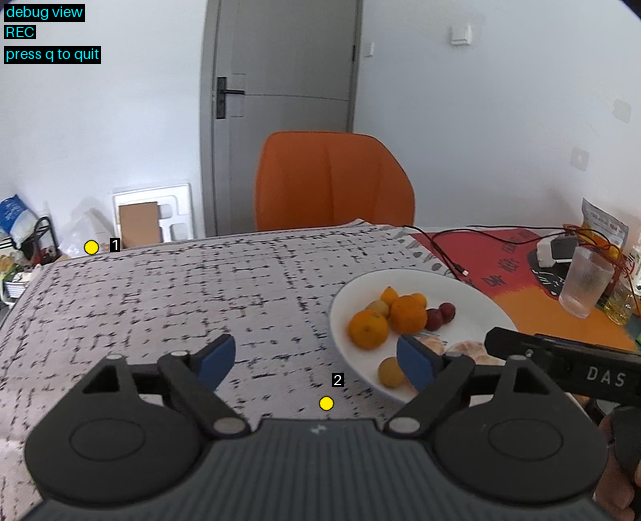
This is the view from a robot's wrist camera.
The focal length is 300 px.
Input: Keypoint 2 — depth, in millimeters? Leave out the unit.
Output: 233
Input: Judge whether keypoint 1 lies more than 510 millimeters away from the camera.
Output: yes
